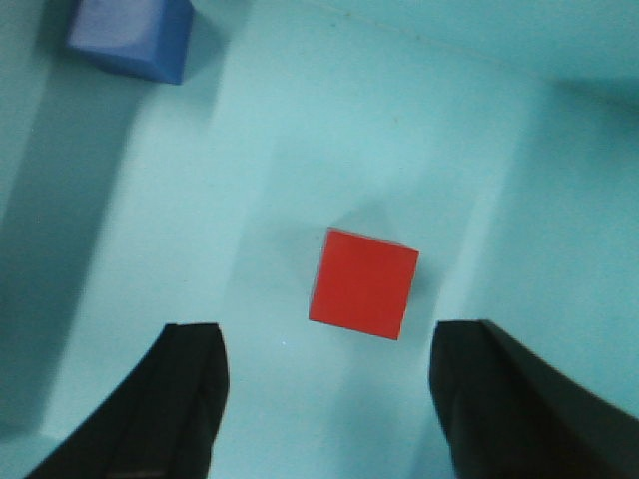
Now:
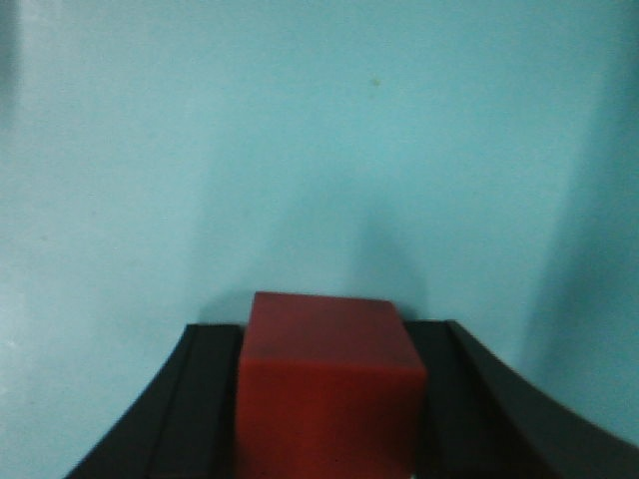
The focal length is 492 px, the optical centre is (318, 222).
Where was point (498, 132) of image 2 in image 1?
[454, 151]
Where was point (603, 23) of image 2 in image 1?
[516, 96]
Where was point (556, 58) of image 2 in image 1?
[489, 114]
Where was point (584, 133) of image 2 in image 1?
[505, 156]
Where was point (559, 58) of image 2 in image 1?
[490, 114]
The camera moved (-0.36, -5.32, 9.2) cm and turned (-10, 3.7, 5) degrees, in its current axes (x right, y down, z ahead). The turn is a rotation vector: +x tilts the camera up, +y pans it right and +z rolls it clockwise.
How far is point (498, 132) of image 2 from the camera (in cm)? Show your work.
Same point in image 1: (454, 151)
Lens distortion: small
With the camera's turn undone = (454, 151) rotated by (10, -3.7, -5) degrees = (415, 51)
Parallax in x = 415 - 498 = -83 px
Pixels from centre = 415 - 318 = 97 px
Depth = (focal length × move right - pixels from centre × move ahead) / parallax = (492 × (-0.36) - 97 × 9.2) / (-83) = (-177.12 - 892.4) / (-83) = -1069.52 / (-83) = 12.9 cm
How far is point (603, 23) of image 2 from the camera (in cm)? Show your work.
Same point in image 1: (516, 96)
Lens distortion: small
With the camera's turn undone = (516, 96) rotated by (10, -3.7, -5) degrees = (476, -13)
Parallax in x = 476 - 603 = -127 px
Pixels from centre = 476 - 318 = 158 px
Depth = (focal length × move right - pixels from centre × move ahead) / parallax = (492 × (-0.36) - 158 × 9.2) / (-127) = (-177.12 - 1453.6) / (-127) = -1630.72 / (-127) = 12.8 cm
